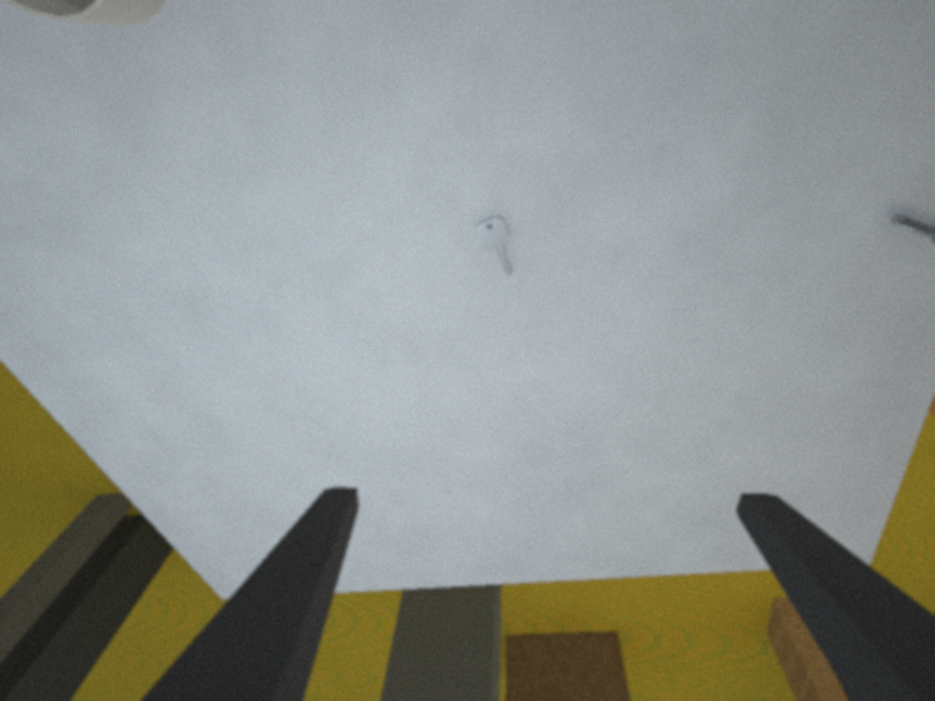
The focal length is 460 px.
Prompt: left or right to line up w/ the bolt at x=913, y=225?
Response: right

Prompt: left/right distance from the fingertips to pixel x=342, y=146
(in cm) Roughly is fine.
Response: left 10cm

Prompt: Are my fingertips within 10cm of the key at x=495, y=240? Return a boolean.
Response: false

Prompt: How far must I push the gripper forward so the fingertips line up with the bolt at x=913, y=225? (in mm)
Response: ~232mm

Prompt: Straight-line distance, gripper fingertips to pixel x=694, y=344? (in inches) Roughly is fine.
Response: ~12in

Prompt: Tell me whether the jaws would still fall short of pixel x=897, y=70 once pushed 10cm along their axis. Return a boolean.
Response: true

